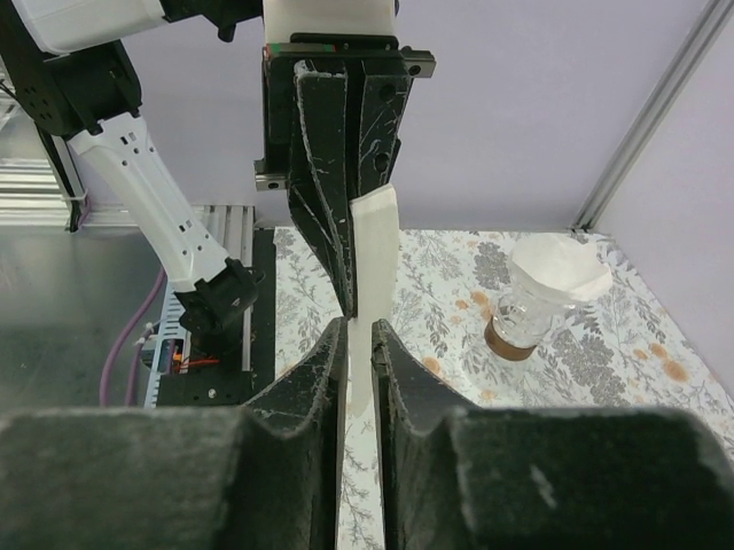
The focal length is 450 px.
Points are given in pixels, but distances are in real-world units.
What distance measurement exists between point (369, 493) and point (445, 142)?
0.599 meters

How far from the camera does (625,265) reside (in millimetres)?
894

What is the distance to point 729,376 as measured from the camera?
2.321ft

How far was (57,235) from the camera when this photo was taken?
73.9 centimetres

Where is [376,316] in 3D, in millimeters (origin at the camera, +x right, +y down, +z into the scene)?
(6, 21, 238)

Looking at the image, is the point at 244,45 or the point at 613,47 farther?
the point at 613,47

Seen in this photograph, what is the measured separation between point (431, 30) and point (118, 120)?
0.471m

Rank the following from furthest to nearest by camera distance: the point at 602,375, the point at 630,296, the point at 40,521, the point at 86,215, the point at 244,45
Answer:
1. the point at 630,296
2. the point at 86,215
3. the point at 602,375
4. the point at 244,45
5. the point at 40,521

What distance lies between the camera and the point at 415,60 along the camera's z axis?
0.209 m

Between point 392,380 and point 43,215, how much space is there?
0.880 meters

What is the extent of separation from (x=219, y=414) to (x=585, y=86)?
2.980ft

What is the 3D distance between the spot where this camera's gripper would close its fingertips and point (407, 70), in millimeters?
119

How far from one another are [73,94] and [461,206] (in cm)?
71.2

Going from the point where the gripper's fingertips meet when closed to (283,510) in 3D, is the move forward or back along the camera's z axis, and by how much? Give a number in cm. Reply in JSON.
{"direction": "back", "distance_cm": 9.6}

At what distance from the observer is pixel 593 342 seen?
741mm

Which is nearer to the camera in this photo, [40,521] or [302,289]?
[40,521]

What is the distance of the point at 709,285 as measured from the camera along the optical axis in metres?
0.738

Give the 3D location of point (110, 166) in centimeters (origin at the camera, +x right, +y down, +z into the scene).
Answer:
(-25.3, -10.9, 44.3)

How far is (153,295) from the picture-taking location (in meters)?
0.673

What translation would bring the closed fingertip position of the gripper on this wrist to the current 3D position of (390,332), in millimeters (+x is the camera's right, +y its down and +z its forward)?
(9, -1, -20)

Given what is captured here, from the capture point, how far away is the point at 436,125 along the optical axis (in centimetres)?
79.5

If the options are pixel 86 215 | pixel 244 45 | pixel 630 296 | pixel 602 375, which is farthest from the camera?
pixel 630 296

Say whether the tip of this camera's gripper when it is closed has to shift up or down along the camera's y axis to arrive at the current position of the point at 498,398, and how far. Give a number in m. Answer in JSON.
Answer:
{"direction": "down", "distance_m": 0.157}

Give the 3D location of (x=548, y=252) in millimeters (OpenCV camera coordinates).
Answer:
(214, -28, 522)

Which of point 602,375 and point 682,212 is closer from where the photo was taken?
point 602,375

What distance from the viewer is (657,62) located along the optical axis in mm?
762

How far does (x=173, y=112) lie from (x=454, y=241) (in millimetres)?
540
